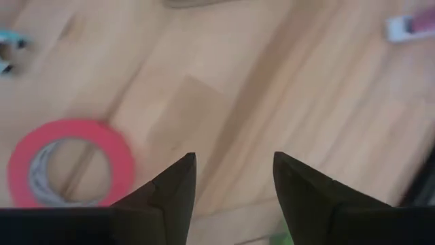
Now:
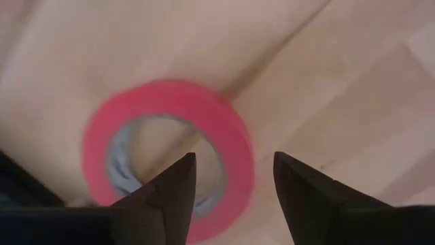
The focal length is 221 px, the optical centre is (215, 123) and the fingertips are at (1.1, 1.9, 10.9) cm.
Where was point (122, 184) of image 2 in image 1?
[43, 197]
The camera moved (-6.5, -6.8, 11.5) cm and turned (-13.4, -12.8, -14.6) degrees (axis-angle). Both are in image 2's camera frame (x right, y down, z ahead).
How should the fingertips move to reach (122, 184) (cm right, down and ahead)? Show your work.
Same point in image 1: (43, 197)
Lens distortion: small
With the camera's turn undone = (43, 197) rotated by (13.4, 12.8, 14.6) degrees = (110, 105)
Shift in y = 105 - 184 = -79 px
Pixels from centre = 105 - 123 = -18 px
Depth = (focal length * move down - pixels from centre * move ahead) / shift = (221 * (-6.8) - (-18) * 11.5) / (-79) = (-1502.8 - (-207)) / (-79) = -1295.8 / (-79) = 16.4 cm
Right of the camera = (x - centre x) * depth / focal length = (122 - 215) * 16.4 / 221 = -6.9 cm
Down from the camera = (y - centre y) * depth / focal length = (184 - 123) * 16.4 / 221 = 4.5 cm
From the fingertips = (right, down, depth) - fingertips = (-6.9, 4.5, 16.4) - (1.1, 1.9, 10.9) = (-8.0, 2.6, 5.5) cm
Between the fingers? no
